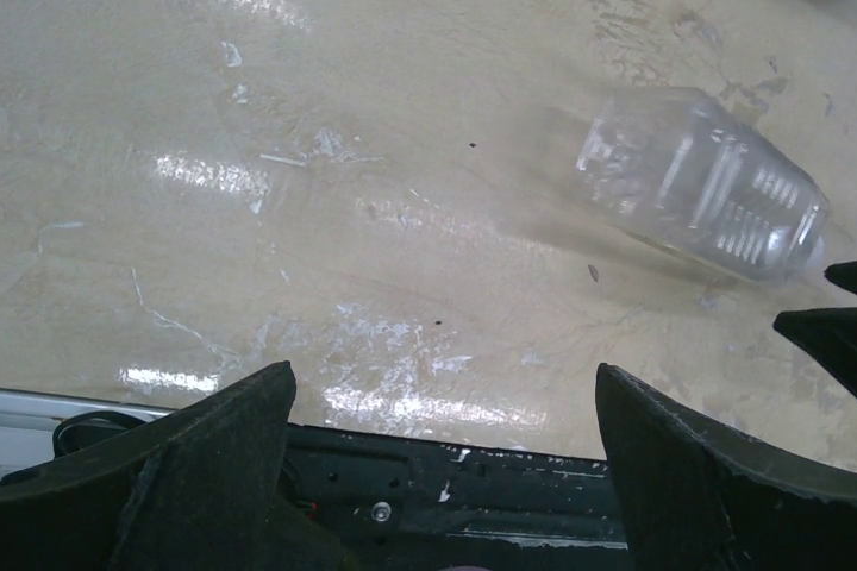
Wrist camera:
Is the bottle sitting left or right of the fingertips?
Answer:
right
